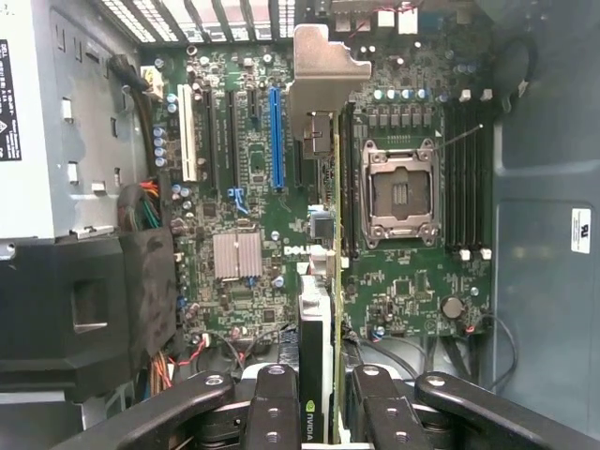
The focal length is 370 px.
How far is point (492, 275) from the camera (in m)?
0.362
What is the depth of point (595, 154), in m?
0.236
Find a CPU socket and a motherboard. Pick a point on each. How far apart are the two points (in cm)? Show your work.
CPU socket: pixel (400, 178), depth ~ 35.1 cm
Motherboard: pixel (253, 213), depth ~ 35.2 cm
Offset across the image ~ 14.4 cm
Depth offset = 35.2 - 35.1 = 0.1 cm
Distance = sqrt(offset across the image**2 + depth offset**2) = sqrt(14.4**2 + 0.1**2) = 14.4 cm
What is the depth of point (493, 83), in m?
0.343
